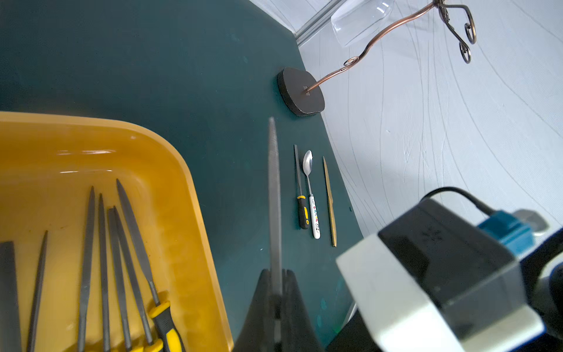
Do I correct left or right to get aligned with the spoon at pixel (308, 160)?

Should be right.

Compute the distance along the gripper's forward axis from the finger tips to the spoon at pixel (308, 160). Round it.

The spoon at pixel (308, 160) is 13 in ahead.

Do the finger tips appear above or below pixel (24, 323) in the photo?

The finger tips appear above pixel (24, 323) in the photo.

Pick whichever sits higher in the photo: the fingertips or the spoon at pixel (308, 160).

The spoon at pixel (308, 160) is higher in the photo.

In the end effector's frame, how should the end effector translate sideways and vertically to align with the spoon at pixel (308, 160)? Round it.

Move 3 in to the right and 4 in down.

